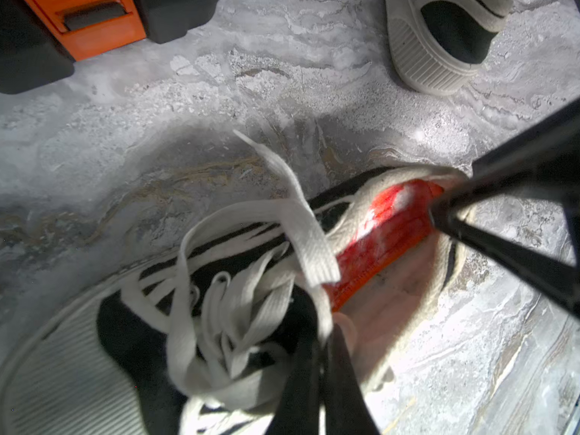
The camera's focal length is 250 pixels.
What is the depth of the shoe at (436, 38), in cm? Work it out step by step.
Actual size ~ 7.5 cm
Edge pixels: (389, 38), (492, 38)
Size in pixels = 492 - 389 = 103 px
Distance = focal length * actual size / size in pixels = 250 * 7.5 / 103 = 18.2 cm
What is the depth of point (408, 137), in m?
0.23
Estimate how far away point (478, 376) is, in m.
0.22
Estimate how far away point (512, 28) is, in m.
0.31
